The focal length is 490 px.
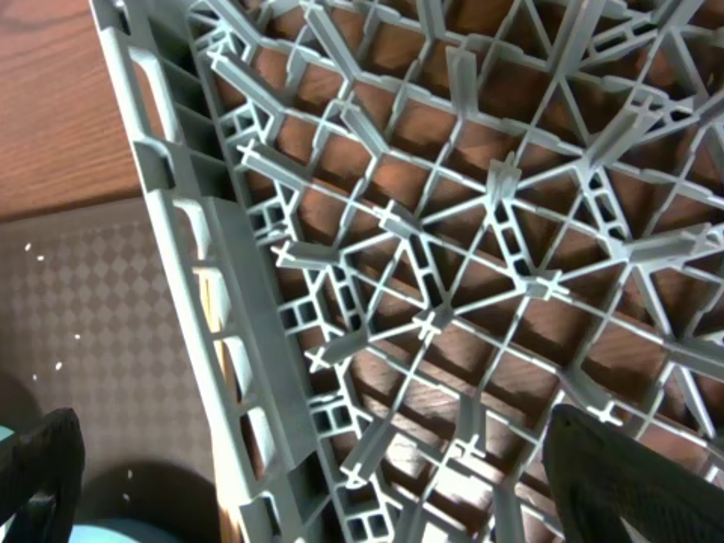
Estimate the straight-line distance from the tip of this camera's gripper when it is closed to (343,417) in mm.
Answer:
216

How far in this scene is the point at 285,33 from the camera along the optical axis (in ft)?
1.045

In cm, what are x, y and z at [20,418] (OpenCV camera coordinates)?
(-27.9, 12.0, 37.3)

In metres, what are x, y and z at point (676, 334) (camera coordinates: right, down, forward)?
(0.159, 0.032, 0.263)

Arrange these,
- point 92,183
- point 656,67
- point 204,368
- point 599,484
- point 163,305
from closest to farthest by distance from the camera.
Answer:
point 599,484, point 204,368, point 656,67, point 163,305, point 92,183

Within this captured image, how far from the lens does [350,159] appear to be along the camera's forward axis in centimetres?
30.9

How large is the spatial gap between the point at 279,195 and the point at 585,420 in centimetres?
25.0

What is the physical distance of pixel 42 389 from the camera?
14.50 inches

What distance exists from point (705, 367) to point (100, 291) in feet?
1.233

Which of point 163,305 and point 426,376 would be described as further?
point 163,305

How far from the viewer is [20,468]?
0.068 meters

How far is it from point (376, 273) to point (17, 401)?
1.042ft

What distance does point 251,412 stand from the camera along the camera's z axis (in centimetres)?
25.7

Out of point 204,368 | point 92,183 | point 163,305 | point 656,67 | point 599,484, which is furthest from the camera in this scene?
point 92,183

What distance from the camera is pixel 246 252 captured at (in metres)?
0.299

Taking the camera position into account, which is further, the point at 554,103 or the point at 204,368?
the point at 554,103

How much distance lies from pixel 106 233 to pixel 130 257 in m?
0.030

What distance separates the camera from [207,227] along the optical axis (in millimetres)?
267

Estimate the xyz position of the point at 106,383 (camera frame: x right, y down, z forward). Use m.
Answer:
(-0.194, 0.085, 0.354)

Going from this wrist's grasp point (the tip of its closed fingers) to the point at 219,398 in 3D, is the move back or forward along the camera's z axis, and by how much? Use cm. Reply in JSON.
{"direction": "forward", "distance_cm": 13.4}

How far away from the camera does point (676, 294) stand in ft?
0.866

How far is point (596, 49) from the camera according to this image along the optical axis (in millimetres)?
274

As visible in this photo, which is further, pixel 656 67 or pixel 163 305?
pixel 163 305

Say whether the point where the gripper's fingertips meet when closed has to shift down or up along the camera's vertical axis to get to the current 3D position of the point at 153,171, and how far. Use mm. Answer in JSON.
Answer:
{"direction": "up", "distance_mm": 87}

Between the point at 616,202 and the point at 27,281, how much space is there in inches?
16.54

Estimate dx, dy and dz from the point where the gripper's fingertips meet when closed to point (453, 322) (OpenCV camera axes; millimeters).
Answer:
(60, -6, 192)

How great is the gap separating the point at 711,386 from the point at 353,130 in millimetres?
219
